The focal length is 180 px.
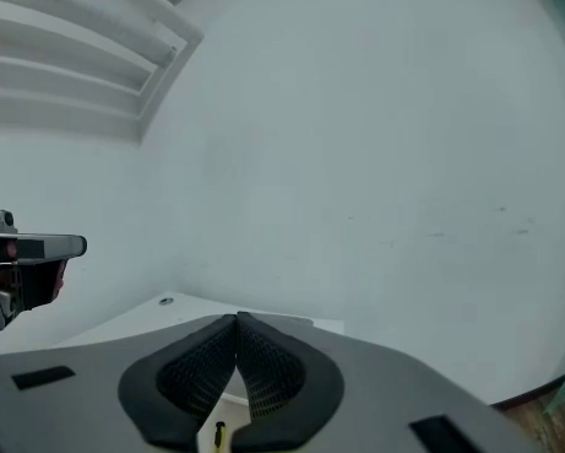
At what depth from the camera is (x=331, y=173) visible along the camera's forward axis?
582 mm

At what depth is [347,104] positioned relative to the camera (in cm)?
53.0

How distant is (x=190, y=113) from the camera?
68.1 centimetres

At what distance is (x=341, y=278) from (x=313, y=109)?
56.2cm

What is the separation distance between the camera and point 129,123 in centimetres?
72.6

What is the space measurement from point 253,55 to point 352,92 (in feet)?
1.35

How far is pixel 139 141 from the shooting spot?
31.29 inches

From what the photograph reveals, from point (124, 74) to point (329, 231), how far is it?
4.369ft

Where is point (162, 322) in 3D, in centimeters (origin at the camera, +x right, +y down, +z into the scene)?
(-41.6, 35.4, 53.4)

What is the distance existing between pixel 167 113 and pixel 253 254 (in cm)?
81.1

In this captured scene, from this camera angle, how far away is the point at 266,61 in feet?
1.84

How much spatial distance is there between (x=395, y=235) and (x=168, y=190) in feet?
3.11

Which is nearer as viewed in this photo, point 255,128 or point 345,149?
point 345,149

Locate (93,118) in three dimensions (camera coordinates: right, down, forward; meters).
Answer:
(-0.893, -0.543, 0.530)

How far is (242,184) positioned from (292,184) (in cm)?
19.1

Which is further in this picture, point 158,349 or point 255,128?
point 255,128

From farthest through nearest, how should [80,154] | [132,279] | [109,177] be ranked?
[132,279] → [109,177] → [80,154]

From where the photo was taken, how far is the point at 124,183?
2.372 ft

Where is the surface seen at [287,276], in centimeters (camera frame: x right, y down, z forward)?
(2.1, 18.4, 67.7)

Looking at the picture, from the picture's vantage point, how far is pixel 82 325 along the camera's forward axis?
465mm

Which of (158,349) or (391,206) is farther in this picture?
(391,206)

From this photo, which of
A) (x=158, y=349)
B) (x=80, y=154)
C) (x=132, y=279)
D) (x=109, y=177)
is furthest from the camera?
(x=132, y=279)

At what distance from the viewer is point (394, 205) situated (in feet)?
1.79
